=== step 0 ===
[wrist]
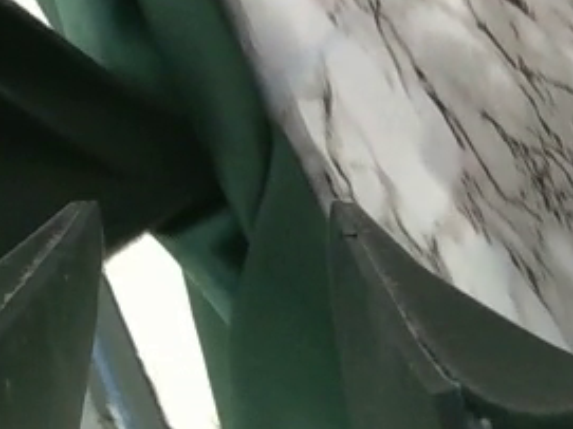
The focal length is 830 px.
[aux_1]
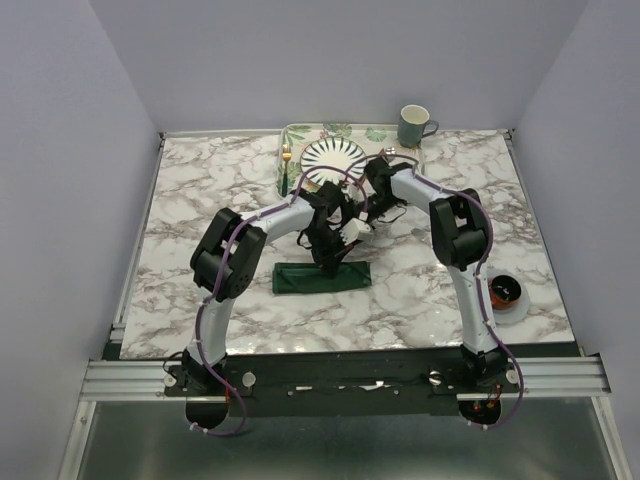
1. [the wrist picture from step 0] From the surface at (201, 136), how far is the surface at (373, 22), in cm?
6.0
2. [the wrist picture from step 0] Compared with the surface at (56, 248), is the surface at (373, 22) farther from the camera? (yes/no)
Yes
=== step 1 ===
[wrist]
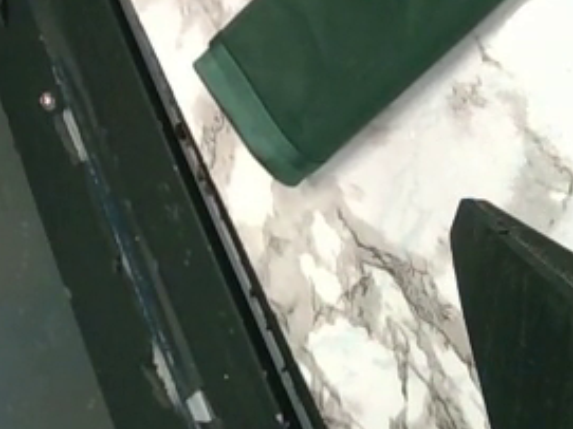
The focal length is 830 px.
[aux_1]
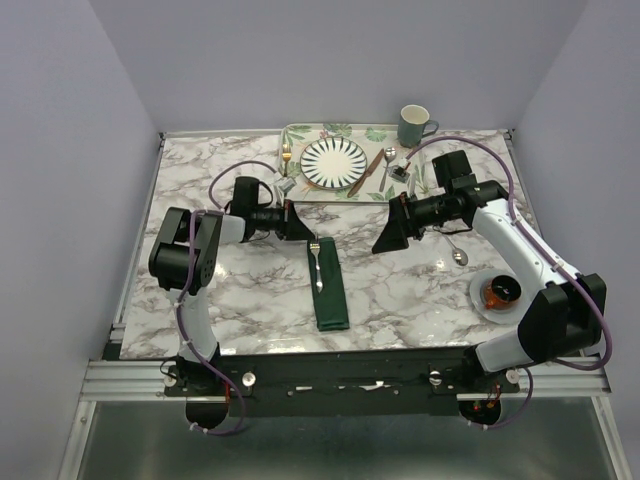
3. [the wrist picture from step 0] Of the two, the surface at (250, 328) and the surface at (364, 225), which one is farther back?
surface at (250, 328)
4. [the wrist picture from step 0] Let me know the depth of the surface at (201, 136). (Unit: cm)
19.9
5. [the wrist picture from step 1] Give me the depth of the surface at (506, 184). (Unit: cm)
32.6
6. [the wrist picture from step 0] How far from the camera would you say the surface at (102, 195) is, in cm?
18.0
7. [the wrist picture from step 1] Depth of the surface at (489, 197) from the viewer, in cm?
33.1
